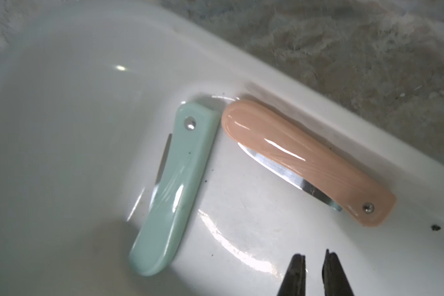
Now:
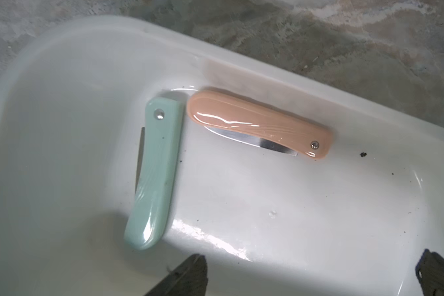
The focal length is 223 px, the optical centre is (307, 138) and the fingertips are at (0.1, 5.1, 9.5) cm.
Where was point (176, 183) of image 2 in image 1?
[196, 206]
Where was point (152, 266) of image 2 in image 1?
[154, 295]
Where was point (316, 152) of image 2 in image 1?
[367, 217]
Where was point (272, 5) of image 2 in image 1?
[377, 6]
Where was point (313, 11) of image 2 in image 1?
[431, 23]
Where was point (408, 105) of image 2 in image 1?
out of view
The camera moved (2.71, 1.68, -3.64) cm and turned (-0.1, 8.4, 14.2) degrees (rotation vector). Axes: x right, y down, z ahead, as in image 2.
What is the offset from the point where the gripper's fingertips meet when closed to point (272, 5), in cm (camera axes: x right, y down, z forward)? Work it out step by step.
In image 1: (377, 6)
Lens distortion: small
Without the rotation = (377, 6) rotated by (0.1, -8.4, -14.2) degrees = (310, 0)
Shift in x = 310 - 272 = 38 px
Pixels from centre = 310 - 307 = 3 px
Depth = (focal length * move right - pixels from centre * move ahead) / shift = (223 * 2.71 - 3 * (-3.64)) / 38 = (604.33 - (-10.92)) / 38 = 615.25 / 38 = 16.2 cm
Right of the camera ≈ -2.6 cm
Down from the camera ≈ -9.0 cm
From the fingertips = (right, down, depth) - fingertips = (-2.6, -9.0, 16.2) - (0.1, 5.1, 9.5) = (-2.7, -14.1, 6.7) cm
Would the fingertips close on that exact spot? no
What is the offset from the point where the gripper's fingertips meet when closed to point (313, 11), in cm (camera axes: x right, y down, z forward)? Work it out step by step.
In image 1: (431, 23)
Lens distortion: small
Without the rotation = (431, 23) rotated by (0.1, -8.4, -14.2) degrees = (362, 8)
Shift in x = 362 - 313 = 49 px
Pixels from centre = 362 - 307 = 55 px
Depth = (focal length * move right - pixels from centre * move ahead) / shift = (223 * 2.71 - 55 * (-3.64)) / 49 = (604.33 - (-200.2)) / 49 = 804.53 / 49 = 16.4 cm
Right of the camera ≈ 0.4 cm
Down from the camera ≈ -8.8 cm
From the fingertips = (right, down, depth) - fingertips = (0.4, -8.8, 16.4) - (0.1, 5.1, 9.5) = (0.3, -13.9, 6.9) cm
Would the fingertips close on that exact spot? no
